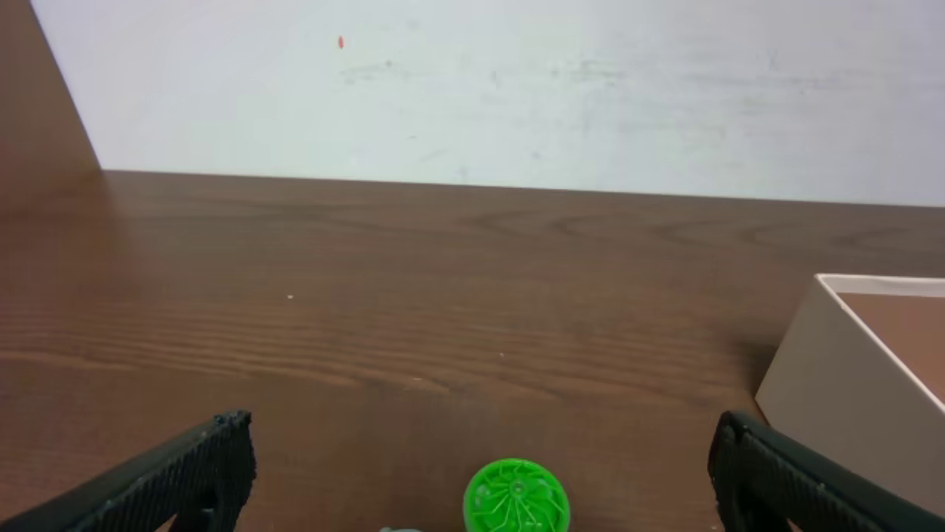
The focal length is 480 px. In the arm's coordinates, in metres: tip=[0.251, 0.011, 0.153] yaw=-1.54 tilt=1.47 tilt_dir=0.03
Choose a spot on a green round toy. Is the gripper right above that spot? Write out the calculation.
Green round toy: at (517, 500)
Spot straight below the gripper: below the image
Gap right in the image ~ 0.025 m
Gap up in the image ~ 0.072 m
Image right, in the arm's axes = (cos(yaw), sin(yaw)) = (cos(-1.54), sin(-1.54)) = (0.031, -1.000)
Image up, in the arm's axes = (-sin(yaw), cos(yaw)) = (1.000, 0.031)
Move = gap right * image right + gap up * image up = 0.025 * (0.031, -1.000) + 0.072 * (1.000, 0.031) = (0.073, -0.023) m
Target = tip + move = (0.251, 0.011) + (0.073, -0.023) = (0.324, -0.012) m
Distance to move = sqrt(0.073**2 + (-0.023)**2) = 0.077 m
Lined up (within 0.02 m)? 0.077 >= 0.02, so no
